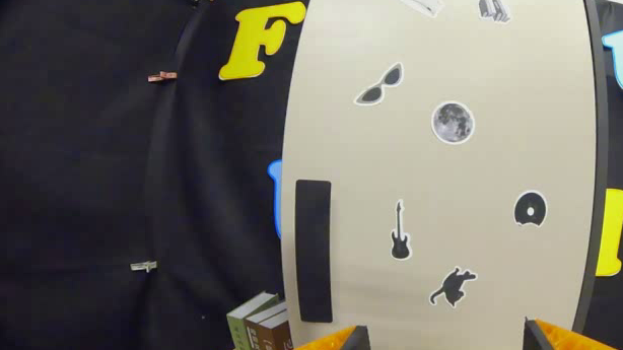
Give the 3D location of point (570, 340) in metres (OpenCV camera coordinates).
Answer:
(0.095, 0.079, 0.087)

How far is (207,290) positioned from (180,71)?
2.754ft

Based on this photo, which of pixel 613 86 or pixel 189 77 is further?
pixel 189 77

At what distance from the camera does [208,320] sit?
1025mm

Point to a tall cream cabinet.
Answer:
[442, 196]

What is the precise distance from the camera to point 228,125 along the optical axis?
1007 mm

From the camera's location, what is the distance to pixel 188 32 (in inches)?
43.91

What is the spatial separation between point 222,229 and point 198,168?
22.6 cm

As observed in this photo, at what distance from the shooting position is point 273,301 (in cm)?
67.4

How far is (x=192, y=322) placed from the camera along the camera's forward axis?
40.56 inches

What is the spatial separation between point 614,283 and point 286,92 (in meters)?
1.14

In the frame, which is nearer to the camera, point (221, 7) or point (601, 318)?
point (601, 318)

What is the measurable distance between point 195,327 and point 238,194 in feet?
1.89

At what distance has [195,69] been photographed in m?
1.08

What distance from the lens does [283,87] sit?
37.11 inches

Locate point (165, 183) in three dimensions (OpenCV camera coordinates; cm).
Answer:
(-50.9, 2.4, 106.2)

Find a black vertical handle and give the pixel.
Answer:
[314, 251]

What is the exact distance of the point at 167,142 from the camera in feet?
3.52

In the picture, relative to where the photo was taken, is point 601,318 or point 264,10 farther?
point 264,10
